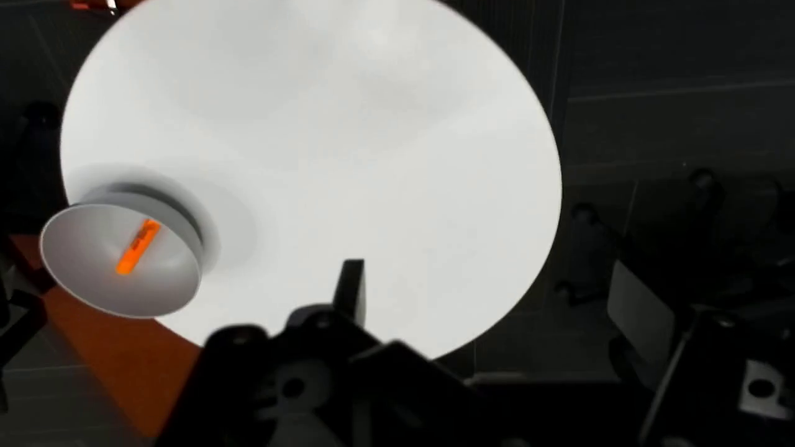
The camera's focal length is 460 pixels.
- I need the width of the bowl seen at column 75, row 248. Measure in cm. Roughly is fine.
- 18 cm.
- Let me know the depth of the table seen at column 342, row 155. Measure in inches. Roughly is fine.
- 21 in.
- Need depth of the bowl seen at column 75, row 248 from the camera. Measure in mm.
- 549 mm.
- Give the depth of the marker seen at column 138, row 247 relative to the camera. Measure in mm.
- 564 mm.
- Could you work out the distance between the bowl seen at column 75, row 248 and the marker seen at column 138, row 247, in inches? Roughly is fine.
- 3 in.
